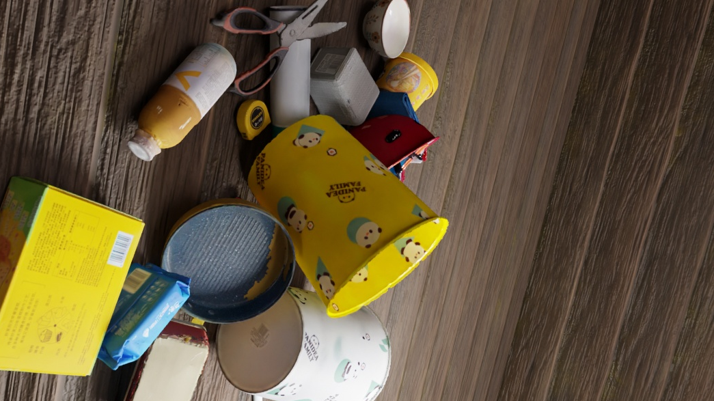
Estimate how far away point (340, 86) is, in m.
1.071
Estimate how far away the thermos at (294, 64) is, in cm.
101.6
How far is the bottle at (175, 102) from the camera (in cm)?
83.6
